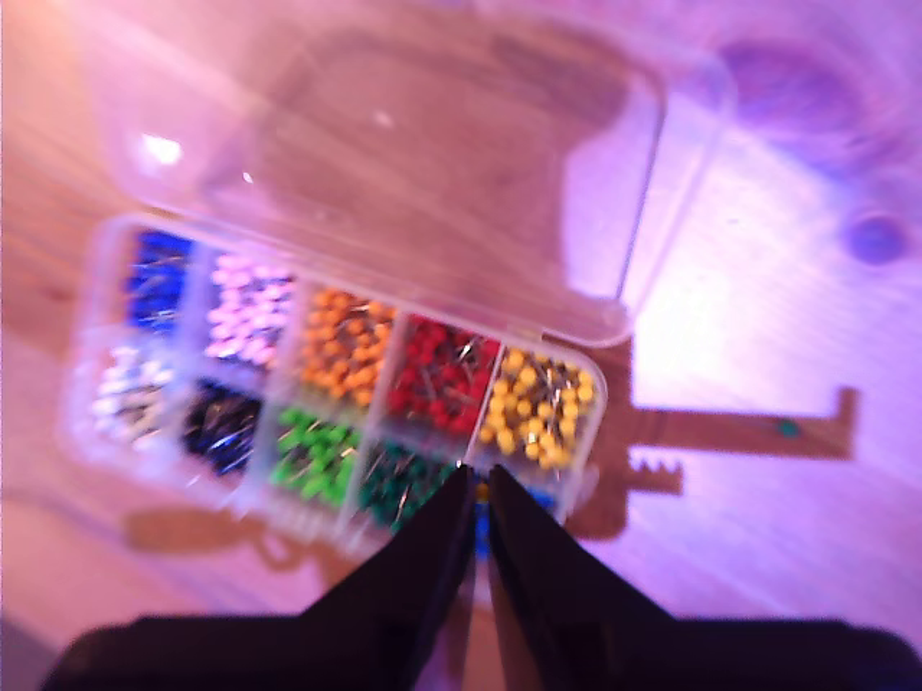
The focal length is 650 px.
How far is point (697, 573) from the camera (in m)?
0.168
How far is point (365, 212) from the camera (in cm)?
16.6
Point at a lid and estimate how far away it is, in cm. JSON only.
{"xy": [453, 159], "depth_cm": 16.1}
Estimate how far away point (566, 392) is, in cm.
15.8
